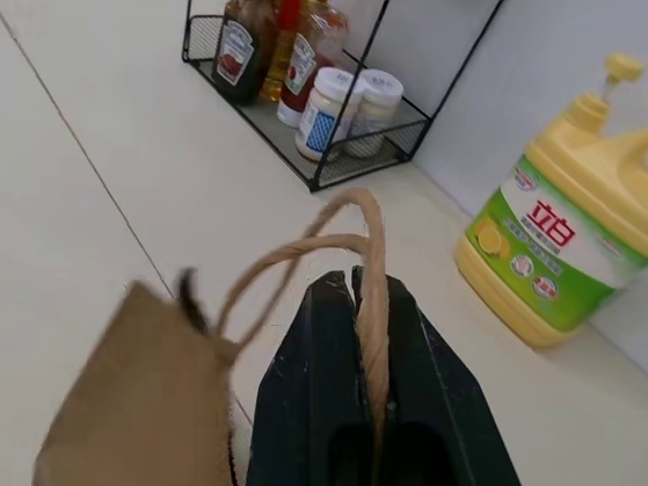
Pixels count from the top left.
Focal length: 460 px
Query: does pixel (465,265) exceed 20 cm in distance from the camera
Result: yes
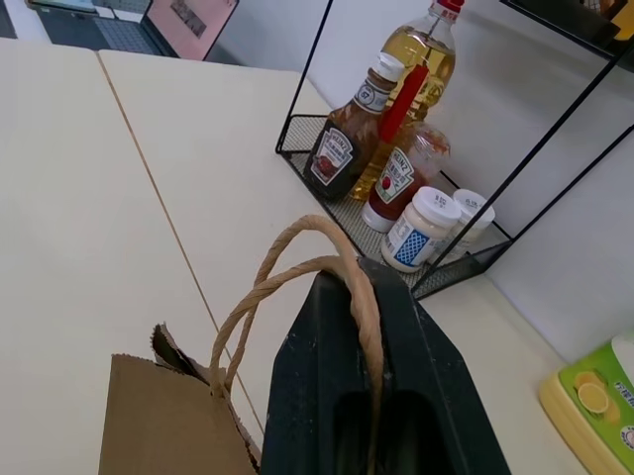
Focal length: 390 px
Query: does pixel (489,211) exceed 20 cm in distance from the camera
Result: yes
